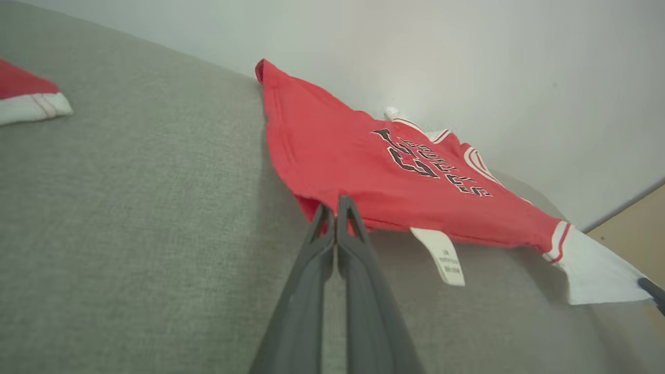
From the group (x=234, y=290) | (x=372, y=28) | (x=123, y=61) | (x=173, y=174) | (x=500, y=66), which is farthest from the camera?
(x=500, y=66)

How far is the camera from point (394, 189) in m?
0.20

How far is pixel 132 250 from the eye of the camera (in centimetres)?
12.1

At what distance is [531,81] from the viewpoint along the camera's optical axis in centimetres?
54.8

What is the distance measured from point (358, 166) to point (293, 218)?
0.07m

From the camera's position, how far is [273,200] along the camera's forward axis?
0.18m

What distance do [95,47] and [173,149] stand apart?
0.549 feet

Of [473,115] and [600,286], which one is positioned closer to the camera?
[600,286]

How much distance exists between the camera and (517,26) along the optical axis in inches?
18.19

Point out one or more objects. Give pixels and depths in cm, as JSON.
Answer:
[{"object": "pale wall", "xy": [468, 52], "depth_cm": 48.5}]

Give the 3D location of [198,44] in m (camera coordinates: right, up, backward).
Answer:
(-0.225, 0.260, -0.410)

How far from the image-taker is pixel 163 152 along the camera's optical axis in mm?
167

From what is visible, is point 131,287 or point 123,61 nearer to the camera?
point 131,287

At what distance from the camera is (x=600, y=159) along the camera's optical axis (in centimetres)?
76.5

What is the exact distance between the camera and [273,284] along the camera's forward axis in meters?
0.14

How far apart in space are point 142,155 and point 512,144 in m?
0.81

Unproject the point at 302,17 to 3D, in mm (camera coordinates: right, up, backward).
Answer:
(-50, 302, -406)

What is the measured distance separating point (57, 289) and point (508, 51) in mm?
708
